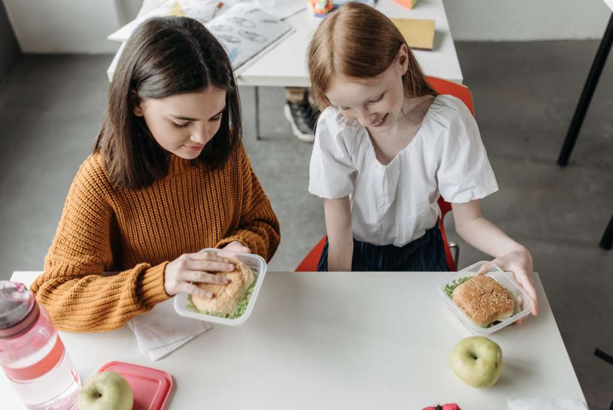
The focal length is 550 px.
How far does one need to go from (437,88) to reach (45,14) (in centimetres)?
265

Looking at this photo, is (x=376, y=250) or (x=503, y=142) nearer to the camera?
(x=376, y=250)

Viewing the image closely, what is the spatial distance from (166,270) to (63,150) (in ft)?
6.48

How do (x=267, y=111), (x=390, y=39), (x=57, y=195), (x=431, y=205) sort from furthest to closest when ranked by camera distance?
(x=267, y=111) > (x=57, y=195) > (x=431, y=205) > (x=390, y=39)

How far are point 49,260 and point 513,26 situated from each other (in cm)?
323

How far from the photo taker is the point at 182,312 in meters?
1.00

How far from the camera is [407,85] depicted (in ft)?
4.21

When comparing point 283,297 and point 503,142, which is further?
point 503,142

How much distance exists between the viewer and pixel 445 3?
132 inches

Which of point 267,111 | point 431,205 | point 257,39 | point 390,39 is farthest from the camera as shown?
point 267,111

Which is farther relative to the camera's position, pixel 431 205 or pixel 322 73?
pixel 431 205

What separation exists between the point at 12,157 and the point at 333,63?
7.15 ft

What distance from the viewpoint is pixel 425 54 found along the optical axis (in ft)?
6.11

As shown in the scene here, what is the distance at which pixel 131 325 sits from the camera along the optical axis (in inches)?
42.8

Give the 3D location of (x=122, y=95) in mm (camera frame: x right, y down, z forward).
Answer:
(-341, -203, 1020)

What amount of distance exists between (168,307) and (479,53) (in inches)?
114

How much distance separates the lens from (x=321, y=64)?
1147mm

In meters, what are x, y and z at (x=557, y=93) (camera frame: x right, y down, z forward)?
(1.40, -0.62, 3.08)

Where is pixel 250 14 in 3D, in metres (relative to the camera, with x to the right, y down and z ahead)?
(-0.21, -0.71, 2.06)

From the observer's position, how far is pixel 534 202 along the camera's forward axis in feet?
8.19

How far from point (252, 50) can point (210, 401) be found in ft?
4.09

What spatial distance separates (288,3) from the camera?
217 centimetres

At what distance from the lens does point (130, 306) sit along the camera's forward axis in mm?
1033
